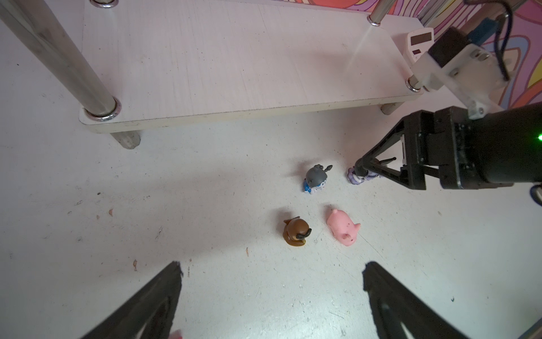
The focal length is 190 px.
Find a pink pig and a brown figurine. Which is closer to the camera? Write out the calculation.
Pink pig: at (341, 225), depth ~ 25.6 cm
Brown figurine: at (296, 228), depth ~ 22.2 cm
Depths: 22.2 < 25.6
Closer: brown figurine
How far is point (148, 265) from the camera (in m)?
0.21
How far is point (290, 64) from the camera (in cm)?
28.5
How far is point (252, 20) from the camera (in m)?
0.30
